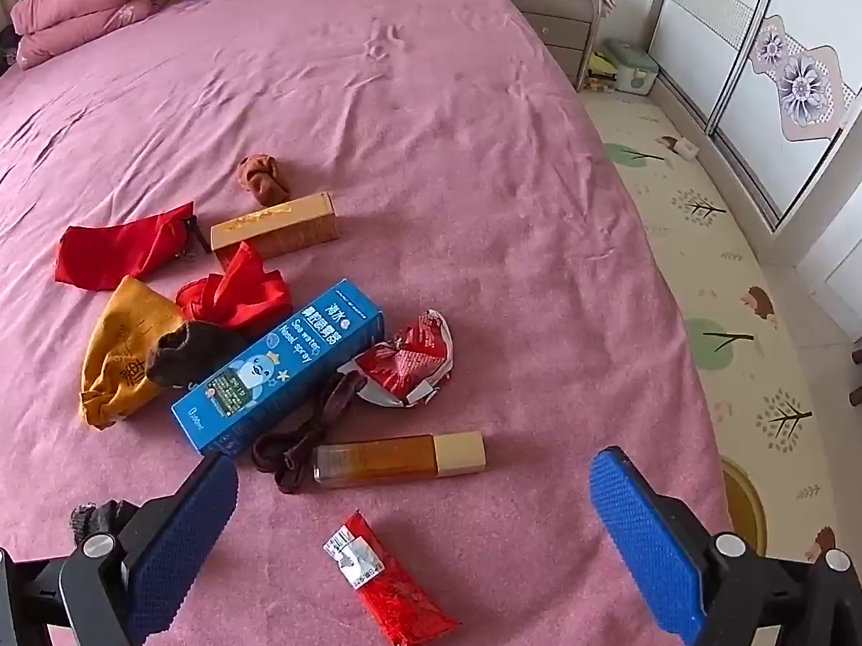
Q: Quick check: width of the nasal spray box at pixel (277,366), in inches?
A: 2.2 in
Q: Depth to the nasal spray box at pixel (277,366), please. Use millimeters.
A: 313 mm
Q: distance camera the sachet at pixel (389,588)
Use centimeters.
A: 25.3 cm
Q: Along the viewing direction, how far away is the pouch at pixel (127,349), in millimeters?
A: 331 mm
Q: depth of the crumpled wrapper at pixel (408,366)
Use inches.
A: 13.2 in
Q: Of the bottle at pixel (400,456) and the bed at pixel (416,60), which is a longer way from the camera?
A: The bed
